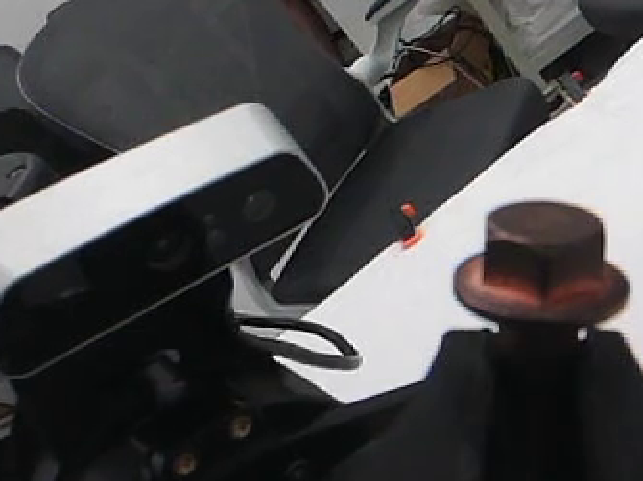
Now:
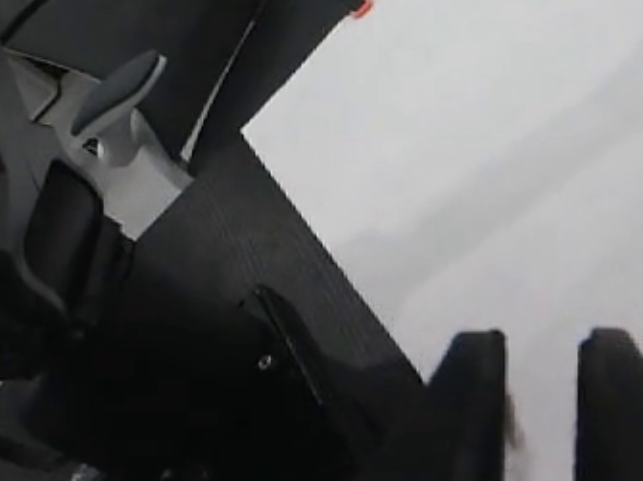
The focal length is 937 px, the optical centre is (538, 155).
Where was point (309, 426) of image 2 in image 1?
out of view
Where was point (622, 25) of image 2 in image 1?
hidden
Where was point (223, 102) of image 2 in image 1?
[317, 231]
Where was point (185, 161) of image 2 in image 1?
[270, 283]
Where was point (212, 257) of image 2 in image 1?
out of view
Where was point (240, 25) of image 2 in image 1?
[350, 157]
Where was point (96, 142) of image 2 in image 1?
hidden
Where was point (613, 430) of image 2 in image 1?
on the gripper
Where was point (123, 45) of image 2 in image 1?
hidden
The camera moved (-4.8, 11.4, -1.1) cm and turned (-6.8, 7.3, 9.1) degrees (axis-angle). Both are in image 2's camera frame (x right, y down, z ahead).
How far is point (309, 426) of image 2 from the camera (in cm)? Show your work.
Match in image 1: out of view, so can't triangulate
Estimated depth ≈ 43.2 cm
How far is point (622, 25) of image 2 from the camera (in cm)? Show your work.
Match in image 1: hidden, so can't triangulate
Estimated depth ≈ 47.9 cm
